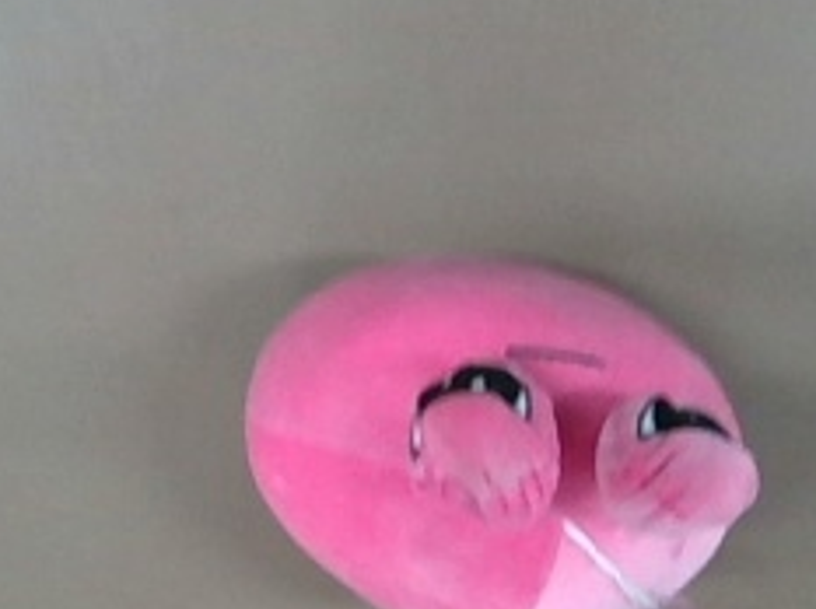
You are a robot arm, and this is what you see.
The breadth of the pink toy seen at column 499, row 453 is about 17.2 centimetres.
